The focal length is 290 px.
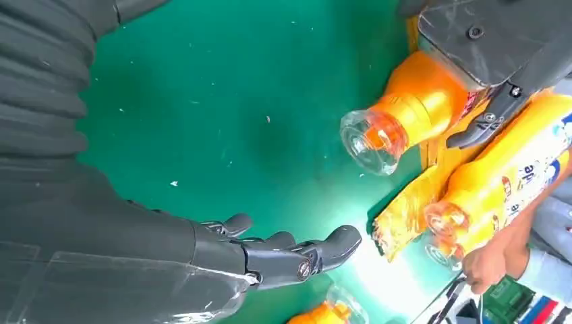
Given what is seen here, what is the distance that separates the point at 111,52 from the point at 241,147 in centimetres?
11.1

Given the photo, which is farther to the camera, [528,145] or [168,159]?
[528,145]

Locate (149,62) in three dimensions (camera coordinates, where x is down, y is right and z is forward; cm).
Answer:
(-6.3, -8.6, 18.1)

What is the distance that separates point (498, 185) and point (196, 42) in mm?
431

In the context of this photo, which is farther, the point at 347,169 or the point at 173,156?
the point at 347,169

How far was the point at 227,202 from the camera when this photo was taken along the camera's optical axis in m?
0.258

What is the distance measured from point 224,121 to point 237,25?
69 millimetres

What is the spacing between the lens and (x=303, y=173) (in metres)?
0.295

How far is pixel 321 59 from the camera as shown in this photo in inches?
9.81

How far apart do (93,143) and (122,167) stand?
0.077 feet

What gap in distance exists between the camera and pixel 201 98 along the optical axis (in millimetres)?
208

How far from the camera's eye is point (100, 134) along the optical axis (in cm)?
18.3

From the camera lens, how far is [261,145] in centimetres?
25.3

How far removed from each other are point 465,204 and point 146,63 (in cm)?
41.6

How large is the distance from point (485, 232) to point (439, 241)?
7.0 centimetres

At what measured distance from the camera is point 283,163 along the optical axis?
275 millimetres

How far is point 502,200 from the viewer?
422 millimetres

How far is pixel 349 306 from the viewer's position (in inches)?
15.19

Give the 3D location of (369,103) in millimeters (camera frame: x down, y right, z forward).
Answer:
(-63, 86, 305)

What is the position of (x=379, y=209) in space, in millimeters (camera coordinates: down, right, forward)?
(63, 129, 405)

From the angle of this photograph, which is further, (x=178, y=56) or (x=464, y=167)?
(x=464, y=167)
